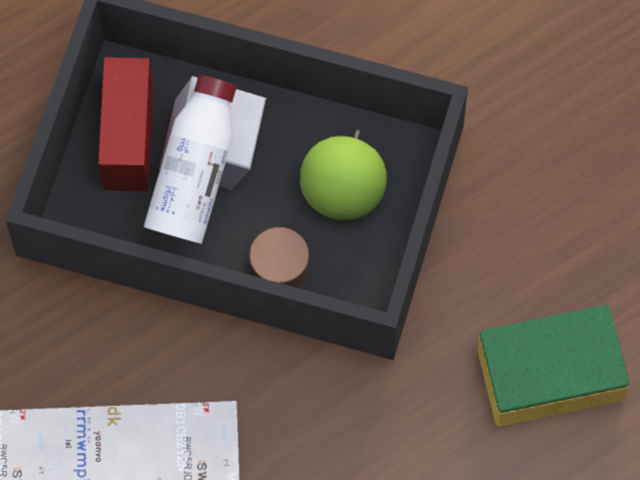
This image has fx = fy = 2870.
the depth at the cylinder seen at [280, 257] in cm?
Somewhere near 216 centimetres.
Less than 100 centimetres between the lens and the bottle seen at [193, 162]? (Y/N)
N.
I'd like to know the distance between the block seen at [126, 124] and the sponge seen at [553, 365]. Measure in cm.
Around 37 centimetres.
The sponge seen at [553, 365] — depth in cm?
The camera is 211 centimetres from the sponge seen at [553, 365].
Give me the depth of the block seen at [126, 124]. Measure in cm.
The block seen at [126, 124] sits about 217 centimetres away.
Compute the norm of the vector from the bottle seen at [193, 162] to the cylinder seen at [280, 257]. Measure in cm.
11 centimetres or so.
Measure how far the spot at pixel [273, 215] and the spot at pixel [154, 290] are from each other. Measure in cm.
11 centimetres or so.
